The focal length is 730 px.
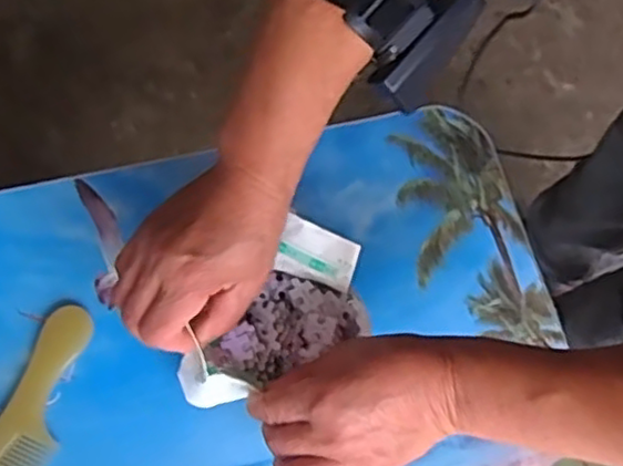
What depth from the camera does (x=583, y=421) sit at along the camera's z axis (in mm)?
361

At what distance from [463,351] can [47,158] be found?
833 mm

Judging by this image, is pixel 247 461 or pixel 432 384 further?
pixel 247 461

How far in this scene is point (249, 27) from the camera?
3.889ft

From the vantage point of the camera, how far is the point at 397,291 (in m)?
0.544

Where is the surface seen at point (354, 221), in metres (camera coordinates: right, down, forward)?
(0.031, -0.008, 0.560)

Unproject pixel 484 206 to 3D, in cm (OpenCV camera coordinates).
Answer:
(13.0, -1.9, 57.7)

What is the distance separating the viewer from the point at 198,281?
404 mm

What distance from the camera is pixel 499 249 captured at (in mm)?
565

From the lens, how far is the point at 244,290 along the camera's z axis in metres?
0.428

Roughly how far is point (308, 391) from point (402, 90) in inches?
6.88

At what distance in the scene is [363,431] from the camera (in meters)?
0.396

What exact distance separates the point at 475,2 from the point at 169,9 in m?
0.870

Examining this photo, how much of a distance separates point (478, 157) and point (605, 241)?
366 mm

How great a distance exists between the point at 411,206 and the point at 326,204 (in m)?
0.064

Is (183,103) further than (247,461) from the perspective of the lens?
Yes

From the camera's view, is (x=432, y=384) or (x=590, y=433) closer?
(x=590, y=433)

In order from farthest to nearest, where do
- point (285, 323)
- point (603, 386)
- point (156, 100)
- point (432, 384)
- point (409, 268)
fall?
point (156, 100) > point (409, 268) > point (285, 323) > point (432, 384) > point (603, 386)

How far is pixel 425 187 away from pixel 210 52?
0.685 m

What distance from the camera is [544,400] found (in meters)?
0.371

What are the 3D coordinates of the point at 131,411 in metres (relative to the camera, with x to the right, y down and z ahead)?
(-0.124, 0.123, 0.486)

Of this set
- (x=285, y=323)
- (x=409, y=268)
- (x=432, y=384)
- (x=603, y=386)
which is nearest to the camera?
(x=603, y=386)

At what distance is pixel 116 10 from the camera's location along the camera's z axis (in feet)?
3.905
